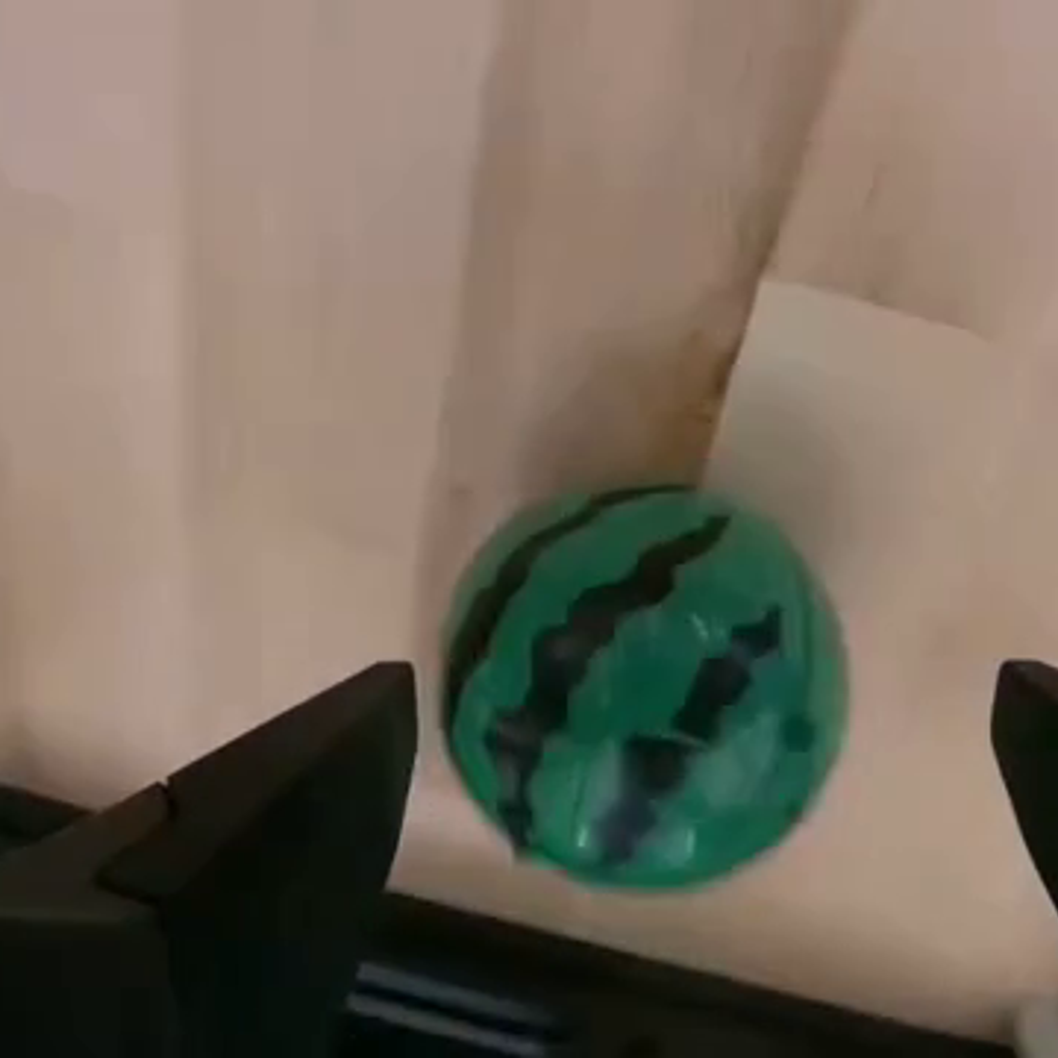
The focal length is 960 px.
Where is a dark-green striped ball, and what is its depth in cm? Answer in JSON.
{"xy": [636, 692], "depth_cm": 11.6}
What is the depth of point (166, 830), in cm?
6.6
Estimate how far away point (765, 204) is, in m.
0.14
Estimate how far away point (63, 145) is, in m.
0.15
